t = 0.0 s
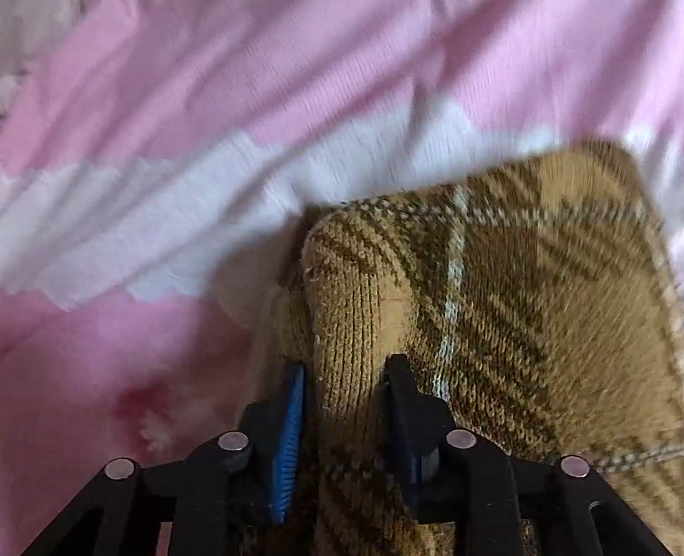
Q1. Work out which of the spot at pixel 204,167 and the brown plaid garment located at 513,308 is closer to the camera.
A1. The brown plaid garment located at 513,308 is nearer.

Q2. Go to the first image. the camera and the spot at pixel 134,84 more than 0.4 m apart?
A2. No.

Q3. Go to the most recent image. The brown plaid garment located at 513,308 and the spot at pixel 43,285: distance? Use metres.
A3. approx 0.283 m

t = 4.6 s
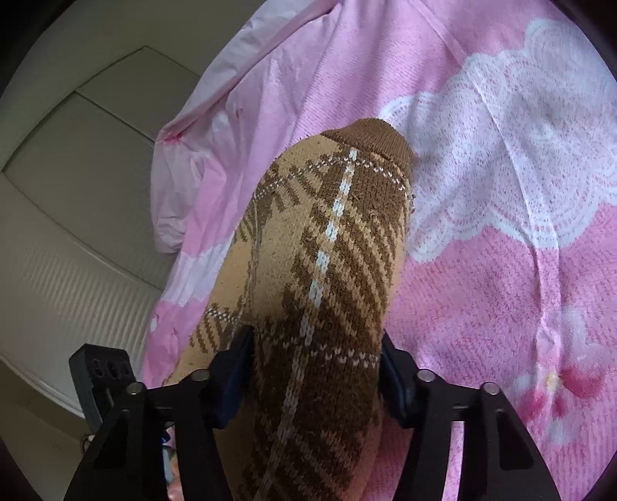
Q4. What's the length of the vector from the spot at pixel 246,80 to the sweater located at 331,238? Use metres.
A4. roughly 0.392 m

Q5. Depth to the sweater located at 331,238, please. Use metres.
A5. 0.094 m, roughly.

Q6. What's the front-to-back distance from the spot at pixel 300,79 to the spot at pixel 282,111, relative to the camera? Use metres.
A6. 0.060 m.

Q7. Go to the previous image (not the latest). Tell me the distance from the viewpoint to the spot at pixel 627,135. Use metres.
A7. Close to 0.168 m.

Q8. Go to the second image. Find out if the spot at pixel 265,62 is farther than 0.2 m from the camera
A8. Yes.

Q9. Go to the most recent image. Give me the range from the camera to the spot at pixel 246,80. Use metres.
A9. The depth is 0.308 m.

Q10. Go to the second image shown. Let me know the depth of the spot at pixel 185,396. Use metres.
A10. Depth: 0.062 m.

